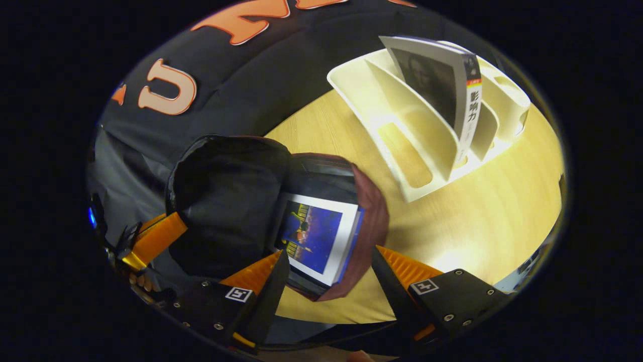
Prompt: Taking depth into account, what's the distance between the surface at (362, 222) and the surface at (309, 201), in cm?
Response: Around 11.6 centimetres, point to point.

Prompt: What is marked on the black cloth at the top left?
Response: It has large orange letters with pale edges on it.

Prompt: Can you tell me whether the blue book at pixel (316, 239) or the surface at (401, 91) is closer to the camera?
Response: The surface at (401, 91) sits closer.

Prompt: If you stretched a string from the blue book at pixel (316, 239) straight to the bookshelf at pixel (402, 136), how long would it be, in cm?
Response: roughly 28.6 centimetres

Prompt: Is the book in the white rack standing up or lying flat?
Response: It is standing up in one of the rack's slots.

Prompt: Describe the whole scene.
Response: A gripper with black and orange fingers reaches toward a dark bag holding a flat item with a blue picture and a white border. The bag is on a light wooden surface, next to a white divided rack with a book in it. Black cloth with orange lettering lies behind them.

